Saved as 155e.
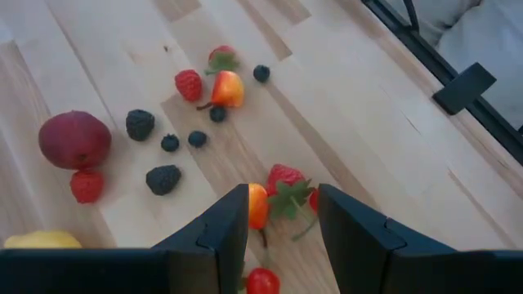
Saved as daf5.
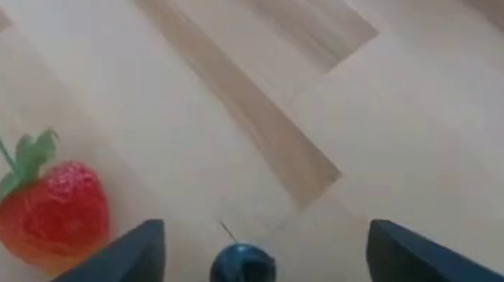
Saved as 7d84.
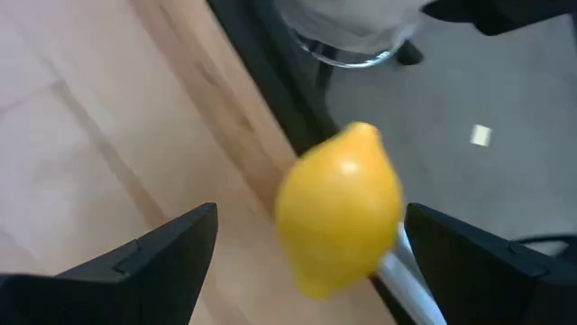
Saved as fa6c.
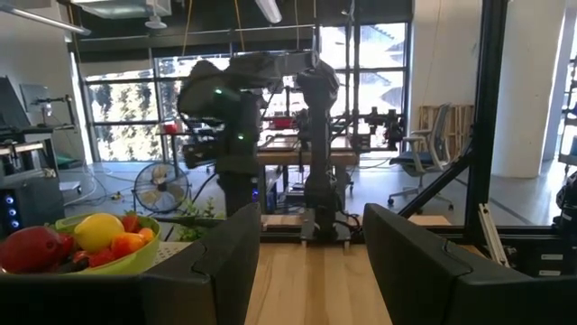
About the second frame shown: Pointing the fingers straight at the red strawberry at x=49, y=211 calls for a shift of 51 mm left and 9 mm up.
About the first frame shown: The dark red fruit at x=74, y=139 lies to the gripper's left.
